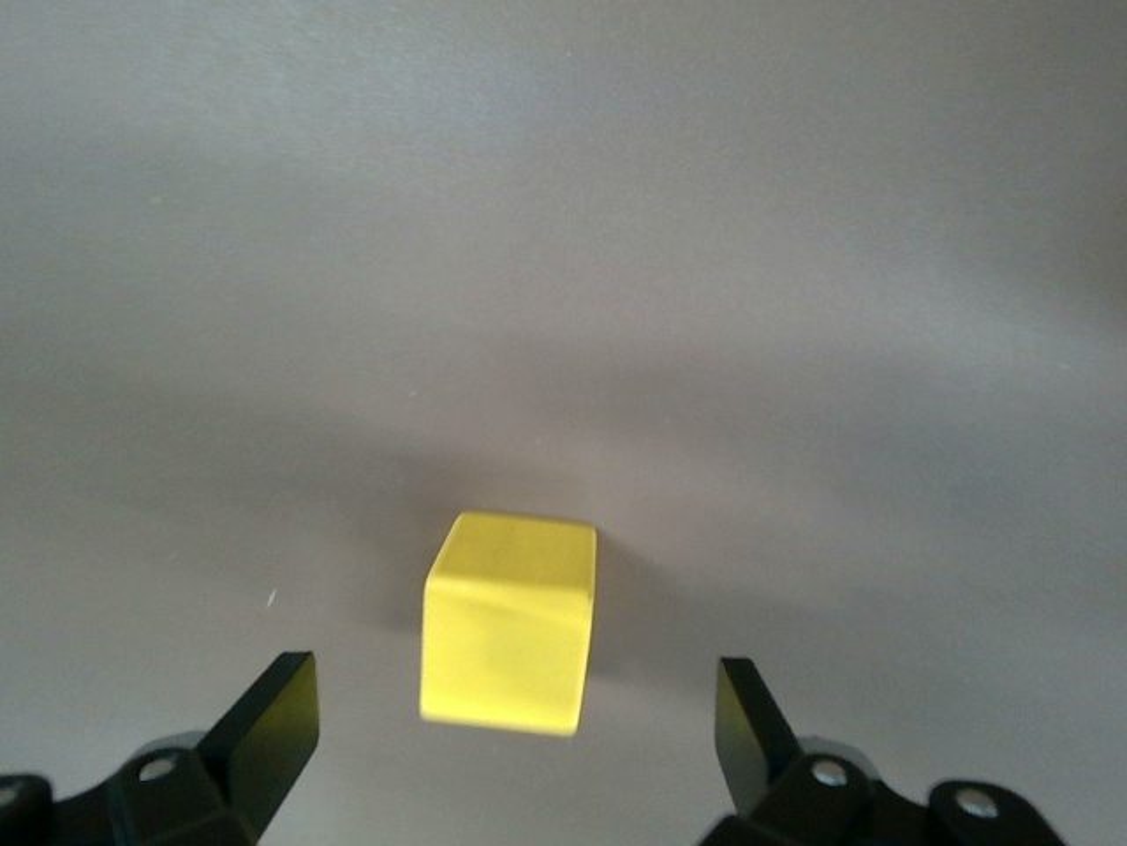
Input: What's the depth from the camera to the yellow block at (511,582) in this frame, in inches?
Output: Roughly 8 inches.
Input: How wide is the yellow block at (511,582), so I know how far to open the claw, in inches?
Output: I'd put it at 2 inches.
